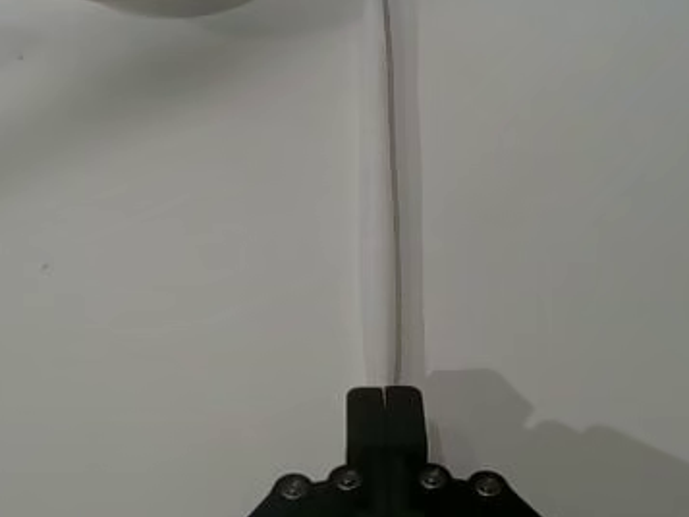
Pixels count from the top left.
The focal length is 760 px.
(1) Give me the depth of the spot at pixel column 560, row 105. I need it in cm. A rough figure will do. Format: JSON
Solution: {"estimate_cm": 25}
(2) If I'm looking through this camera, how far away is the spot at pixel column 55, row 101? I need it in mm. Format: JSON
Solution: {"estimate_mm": 242}
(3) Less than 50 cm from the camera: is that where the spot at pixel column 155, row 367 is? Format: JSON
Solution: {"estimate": true}
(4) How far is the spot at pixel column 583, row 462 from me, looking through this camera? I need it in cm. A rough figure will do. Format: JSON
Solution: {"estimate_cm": 18}
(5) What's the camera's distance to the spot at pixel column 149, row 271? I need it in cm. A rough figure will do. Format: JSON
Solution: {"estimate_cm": 21}
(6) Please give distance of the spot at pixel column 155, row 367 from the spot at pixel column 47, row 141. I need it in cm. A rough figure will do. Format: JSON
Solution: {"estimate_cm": 9}
